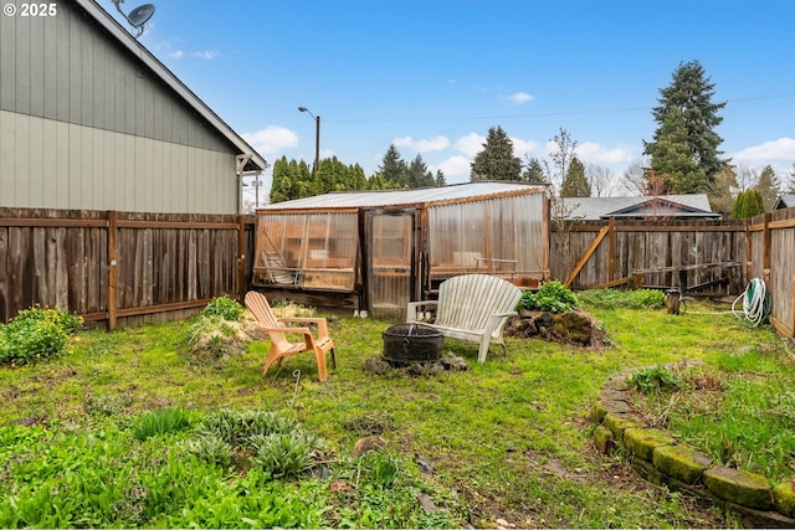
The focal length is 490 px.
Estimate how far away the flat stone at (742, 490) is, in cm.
261.3
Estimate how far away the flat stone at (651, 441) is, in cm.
313.5
